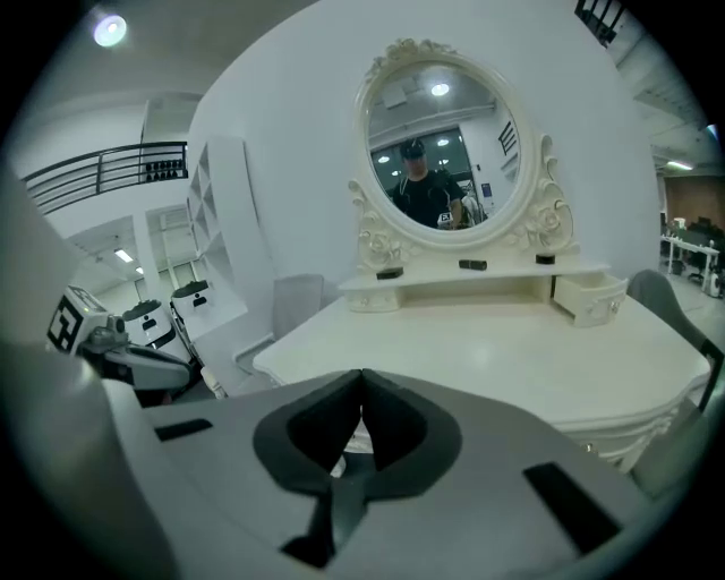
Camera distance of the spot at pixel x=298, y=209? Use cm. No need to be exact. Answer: ~73 centimetres
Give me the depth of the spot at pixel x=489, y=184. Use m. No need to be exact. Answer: ~0.37 metres
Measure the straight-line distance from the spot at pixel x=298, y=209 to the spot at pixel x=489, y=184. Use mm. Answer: ~754 millimetres
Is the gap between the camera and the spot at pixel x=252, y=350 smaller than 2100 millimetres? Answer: yes
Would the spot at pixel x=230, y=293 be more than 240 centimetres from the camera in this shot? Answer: no
